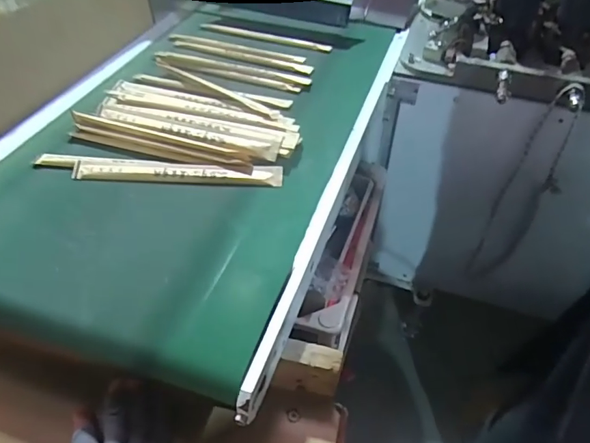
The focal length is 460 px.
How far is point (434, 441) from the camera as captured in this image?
920mm

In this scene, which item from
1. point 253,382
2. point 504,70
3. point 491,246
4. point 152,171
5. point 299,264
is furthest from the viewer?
point 491,246

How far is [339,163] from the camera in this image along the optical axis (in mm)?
548

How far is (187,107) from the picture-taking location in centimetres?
57.1

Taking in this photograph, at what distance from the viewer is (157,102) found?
0.580m

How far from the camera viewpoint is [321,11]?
2.492 feet

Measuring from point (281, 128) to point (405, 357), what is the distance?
0.683 m

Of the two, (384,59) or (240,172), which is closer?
(240,172)

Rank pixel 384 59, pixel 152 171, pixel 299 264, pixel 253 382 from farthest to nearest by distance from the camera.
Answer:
pixel 384 59 > pixel 152 171 > pixel 299 264 > pixel 253 382

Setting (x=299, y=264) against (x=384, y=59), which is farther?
(x=384, y=59)

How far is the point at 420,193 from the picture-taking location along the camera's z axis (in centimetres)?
85.7

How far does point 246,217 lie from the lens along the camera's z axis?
0.487 metres

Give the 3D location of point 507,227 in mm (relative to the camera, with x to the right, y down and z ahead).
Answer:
(379, 10, 799)

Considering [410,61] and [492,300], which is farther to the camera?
[492,300]

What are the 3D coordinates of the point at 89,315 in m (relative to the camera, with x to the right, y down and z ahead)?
(-0.179, 0.082, 0.404)

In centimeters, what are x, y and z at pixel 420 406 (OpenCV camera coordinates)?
(26.8, 39.5, 96.2)

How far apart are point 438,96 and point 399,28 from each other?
176 mm

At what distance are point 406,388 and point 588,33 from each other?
74.1cm

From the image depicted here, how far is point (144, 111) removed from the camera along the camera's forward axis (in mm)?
569

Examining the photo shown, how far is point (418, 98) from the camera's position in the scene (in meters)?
0.730

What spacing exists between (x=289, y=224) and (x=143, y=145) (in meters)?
0.209

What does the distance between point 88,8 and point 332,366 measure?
62.0 centimetres

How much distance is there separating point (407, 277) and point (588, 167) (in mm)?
436
